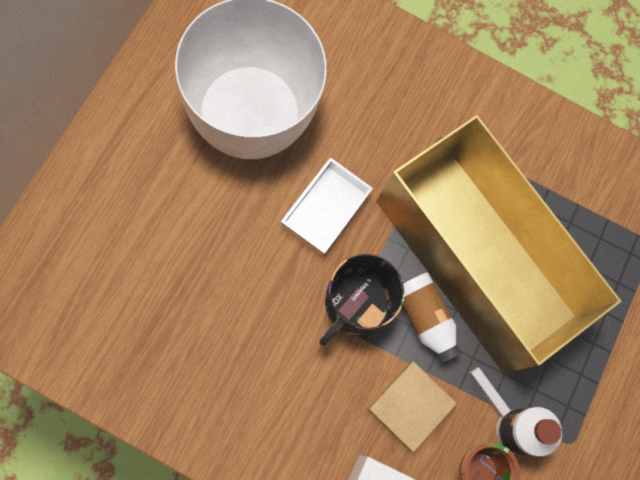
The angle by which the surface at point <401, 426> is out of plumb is 90 deg.
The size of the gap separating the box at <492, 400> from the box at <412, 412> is 1.6 in.
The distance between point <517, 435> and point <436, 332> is 6.4 in.
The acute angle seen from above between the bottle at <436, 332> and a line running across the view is 63 deg.
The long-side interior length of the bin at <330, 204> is 4.2 in.
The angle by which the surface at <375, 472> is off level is 0 deg.
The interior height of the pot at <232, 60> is 6.1 in.
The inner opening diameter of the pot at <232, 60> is 7.2 in.
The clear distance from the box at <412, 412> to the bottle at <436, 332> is 1.0 in.
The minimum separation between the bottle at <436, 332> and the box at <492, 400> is 1.1 in.
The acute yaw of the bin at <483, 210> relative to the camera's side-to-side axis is 54 deg.
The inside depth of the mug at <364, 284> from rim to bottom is 3.7 in.
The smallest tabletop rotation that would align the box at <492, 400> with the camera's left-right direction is 54 deg.
